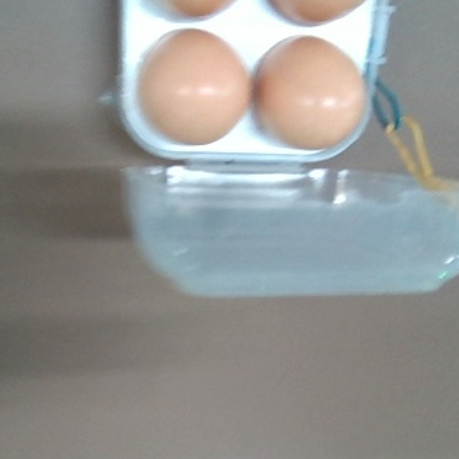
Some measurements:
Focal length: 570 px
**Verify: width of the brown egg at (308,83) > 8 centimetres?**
Nope.

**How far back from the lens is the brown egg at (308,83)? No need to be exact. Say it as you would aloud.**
Twenty centimetres.

